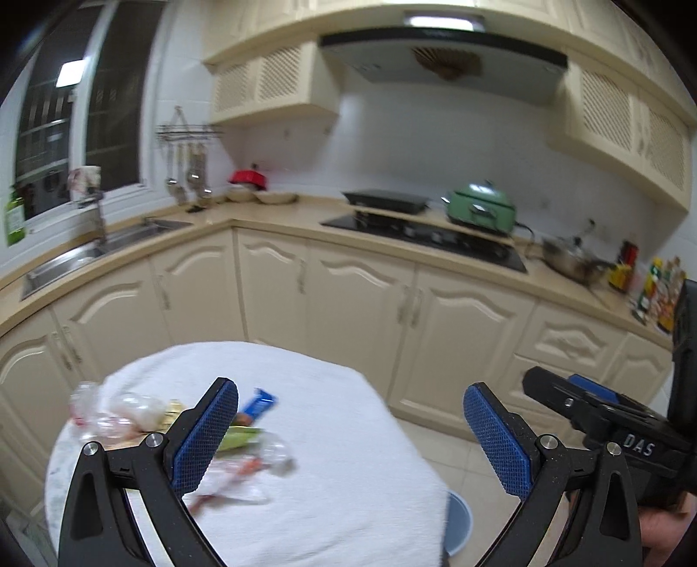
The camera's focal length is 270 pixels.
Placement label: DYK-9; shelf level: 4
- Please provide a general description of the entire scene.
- The photo shows a kitchen with cream cabinets above and below a long countertop, with a sink by the window and a range hood over the stove. In the foreground, a cloth-covered table holds several items, some in clear plastic. Black gripper jaws with blue pads extend into view from the bottom of the image.
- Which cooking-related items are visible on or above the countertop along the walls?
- Pots, a stove, hanging utensils, bottles and a range hood
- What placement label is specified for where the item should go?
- DYK-9
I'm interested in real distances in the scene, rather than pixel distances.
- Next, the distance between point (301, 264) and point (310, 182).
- 72.7 centimetres
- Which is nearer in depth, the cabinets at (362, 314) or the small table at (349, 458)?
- The small table
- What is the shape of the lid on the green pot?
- The lid is round and slightly domed.
